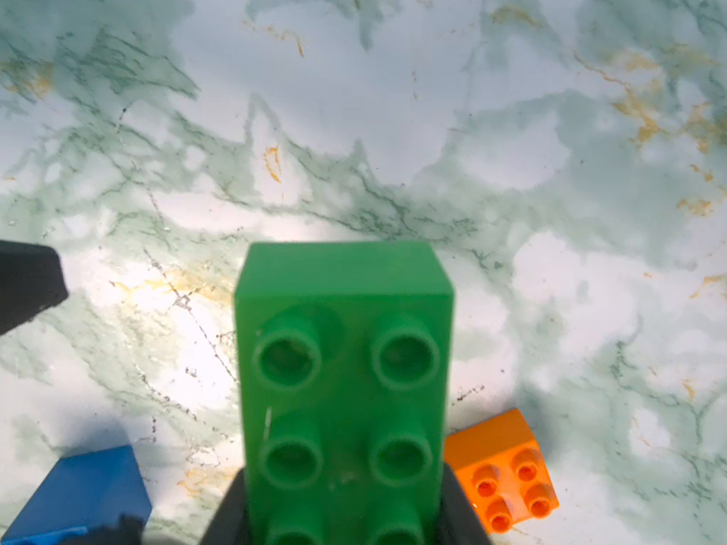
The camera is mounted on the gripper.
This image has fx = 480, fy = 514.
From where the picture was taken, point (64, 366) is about 19 cm away.
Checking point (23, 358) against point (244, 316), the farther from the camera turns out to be point (23, 358).
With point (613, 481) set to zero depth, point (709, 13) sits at -6 cm.
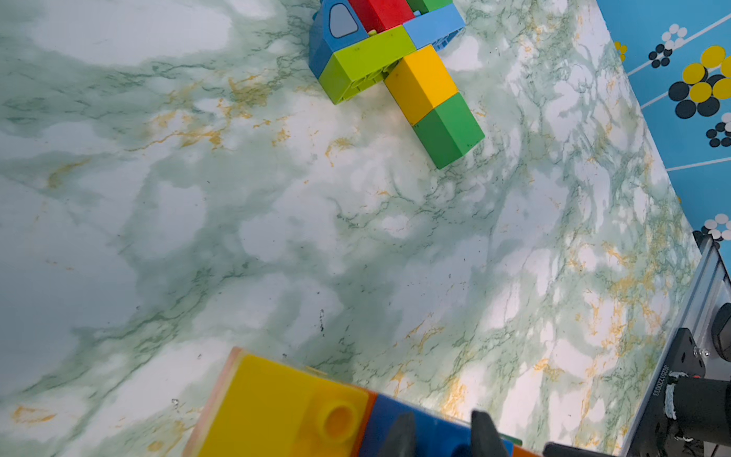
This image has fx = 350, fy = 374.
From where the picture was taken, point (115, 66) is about 21 cm away.
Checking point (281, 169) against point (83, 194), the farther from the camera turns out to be point (281, 169).
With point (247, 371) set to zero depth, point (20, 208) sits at 9 cm.
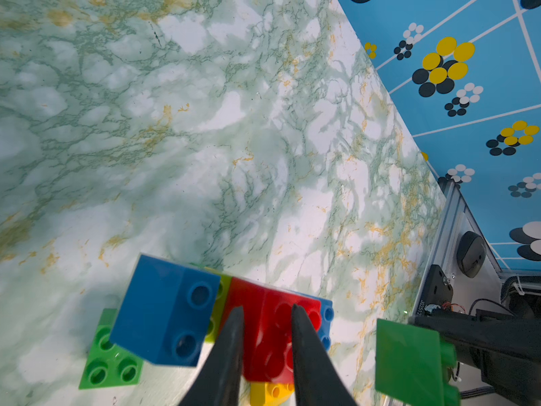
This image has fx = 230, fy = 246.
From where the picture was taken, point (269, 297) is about 10 cm away.
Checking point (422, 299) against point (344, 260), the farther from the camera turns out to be point (422, 299).
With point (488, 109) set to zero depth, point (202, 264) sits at -21 cm.
